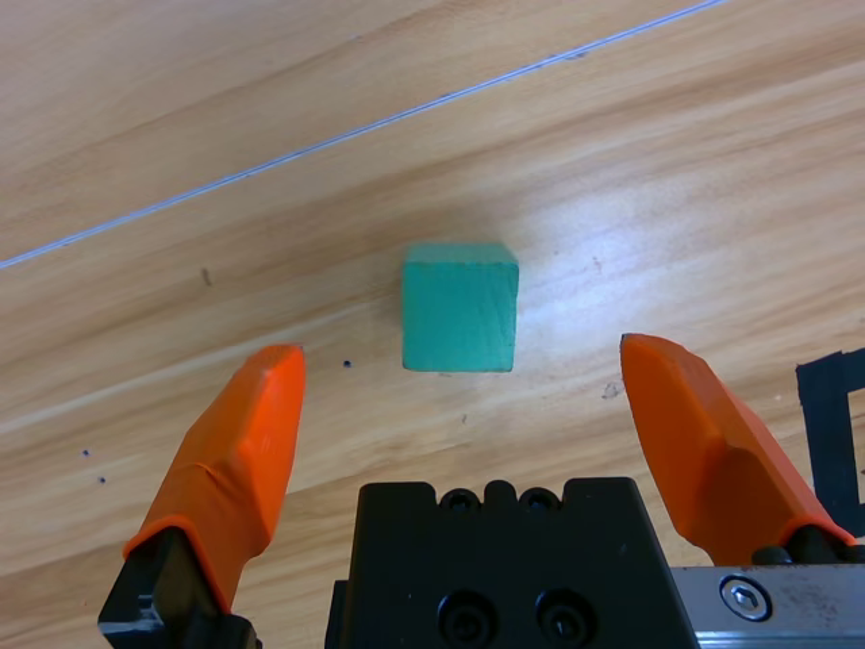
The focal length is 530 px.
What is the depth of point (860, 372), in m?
0.235
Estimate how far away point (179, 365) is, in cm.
23.8
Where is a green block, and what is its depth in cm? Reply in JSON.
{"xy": [457, 284], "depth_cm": 18.4}
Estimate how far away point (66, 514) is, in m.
0.264
